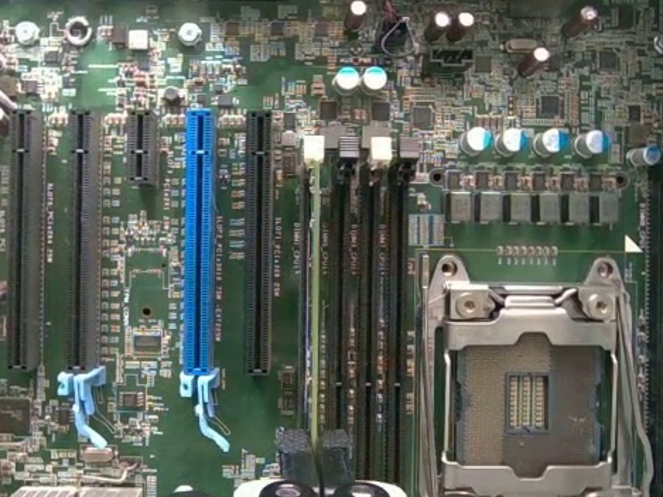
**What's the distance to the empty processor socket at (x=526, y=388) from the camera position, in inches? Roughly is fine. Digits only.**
8

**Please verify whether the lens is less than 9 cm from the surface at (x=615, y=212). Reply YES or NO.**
NO

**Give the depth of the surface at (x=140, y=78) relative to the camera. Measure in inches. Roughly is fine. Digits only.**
8

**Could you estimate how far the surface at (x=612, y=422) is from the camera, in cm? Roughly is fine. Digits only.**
21

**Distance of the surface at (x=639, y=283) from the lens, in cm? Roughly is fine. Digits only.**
21

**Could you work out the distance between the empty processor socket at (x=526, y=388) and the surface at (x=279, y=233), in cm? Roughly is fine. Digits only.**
10

